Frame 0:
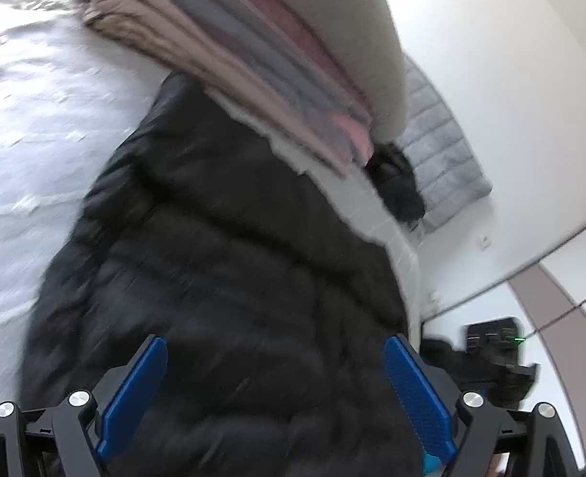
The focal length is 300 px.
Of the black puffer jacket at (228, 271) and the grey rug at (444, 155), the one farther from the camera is the grey rug.
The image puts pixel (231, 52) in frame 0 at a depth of 0.492 metres.
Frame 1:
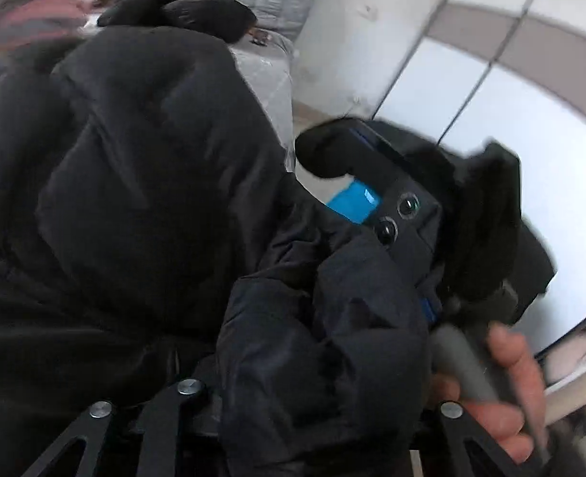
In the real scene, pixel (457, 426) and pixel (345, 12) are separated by 1.800 metres, point to point.
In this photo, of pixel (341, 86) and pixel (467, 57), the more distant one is pixel (341, 86).
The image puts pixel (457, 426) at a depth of 0.060 metres.
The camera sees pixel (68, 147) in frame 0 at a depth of 0.189 metres.
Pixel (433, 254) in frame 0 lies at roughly 1.975 metres from the camera.
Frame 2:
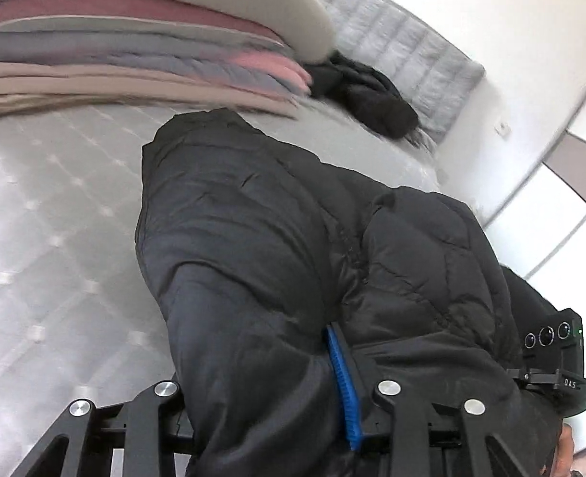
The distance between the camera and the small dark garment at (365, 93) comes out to 0.946 metres.
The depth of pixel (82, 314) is 0.195 metres.
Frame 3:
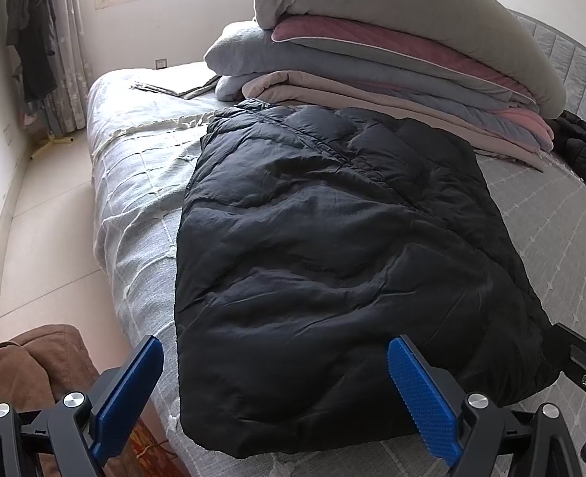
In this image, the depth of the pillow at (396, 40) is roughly 0.465 metres.
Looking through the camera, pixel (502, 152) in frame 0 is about 1.606 metres away.
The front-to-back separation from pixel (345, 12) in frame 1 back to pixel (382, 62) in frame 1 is 0.245 metres.
